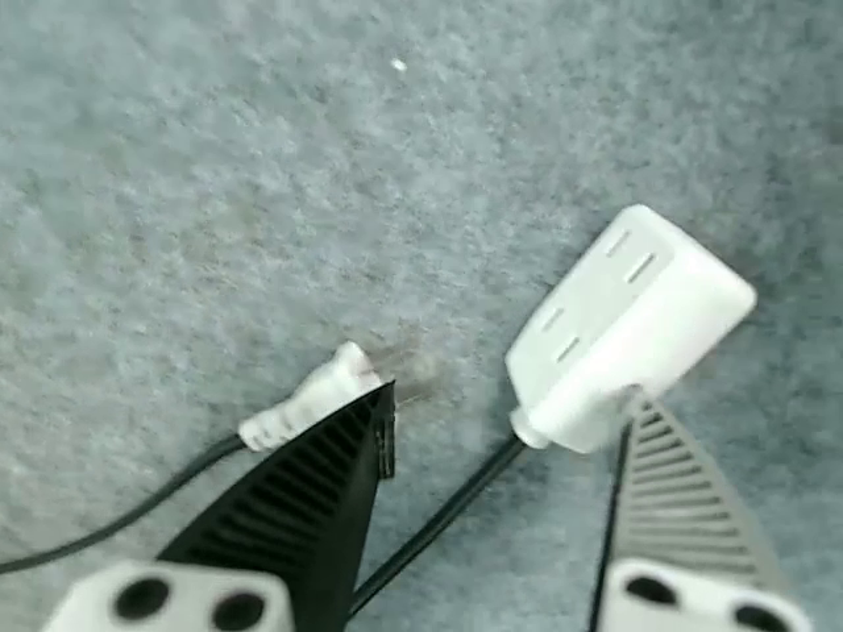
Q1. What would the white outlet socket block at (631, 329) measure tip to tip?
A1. 2.0 inches.

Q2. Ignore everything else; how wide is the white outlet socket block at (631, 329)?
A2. 1.3 inches.

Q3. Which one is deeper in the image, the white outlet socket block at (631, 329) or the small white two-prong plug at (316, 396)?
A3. The small white two-prong plug.

